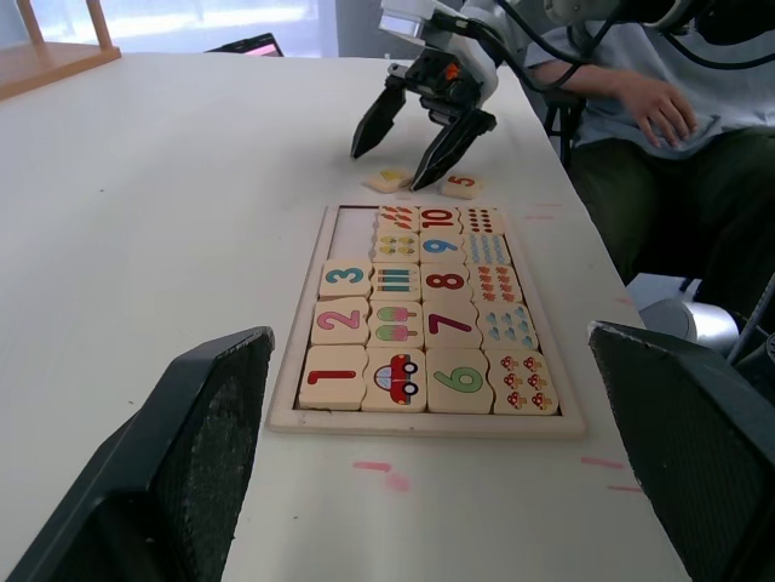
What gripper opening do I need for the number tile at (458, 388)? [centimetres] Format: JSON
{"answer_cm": 2.6}
